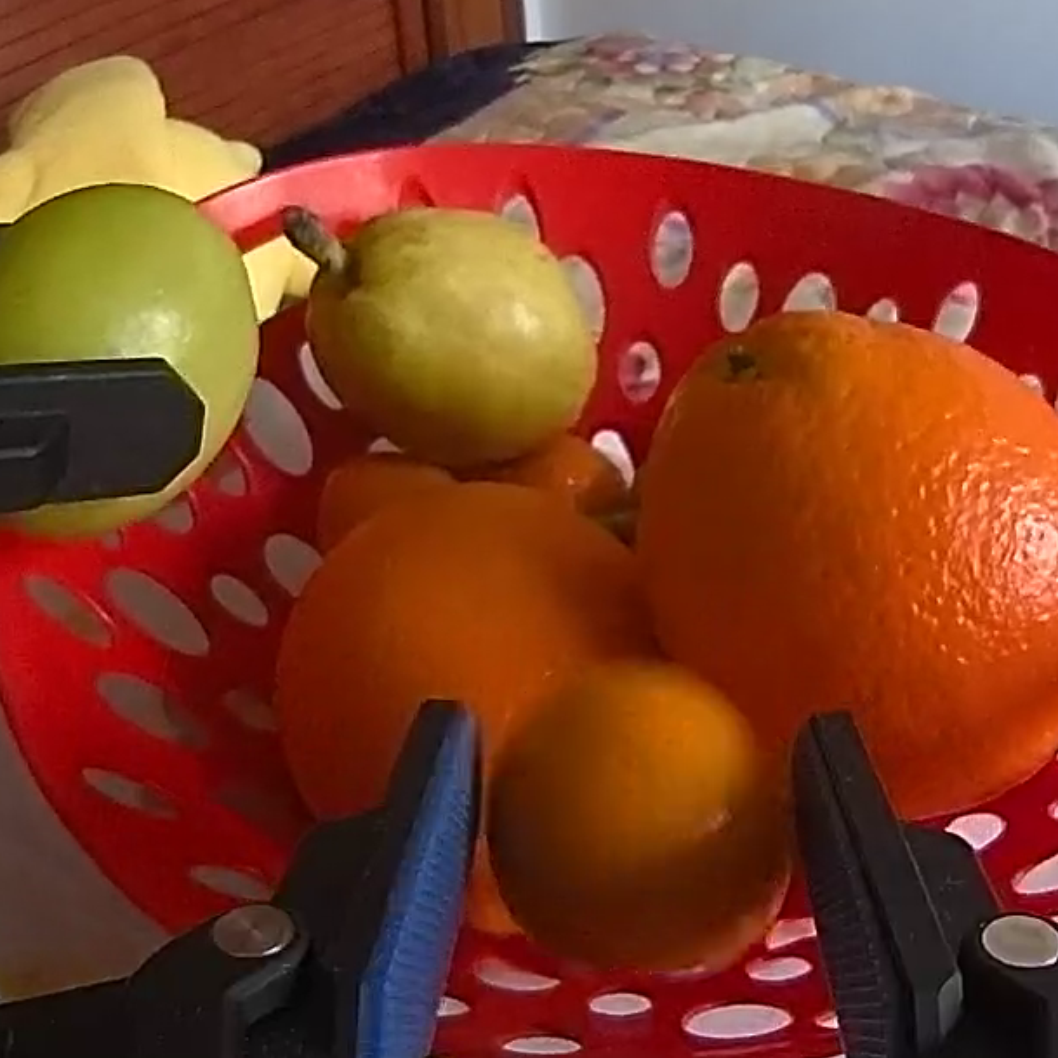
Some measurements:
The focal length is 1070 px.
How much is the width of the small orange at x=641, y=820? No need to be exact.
approx. 32 mm
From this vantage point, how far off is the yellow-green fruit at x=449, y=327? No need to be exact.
approx. 218 mm
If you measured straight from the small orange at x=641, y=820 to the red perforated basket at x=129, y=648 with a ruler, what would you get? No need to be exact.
approx. 127 mm
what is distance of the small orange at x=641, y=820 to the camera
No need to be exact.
approx. 104 mm
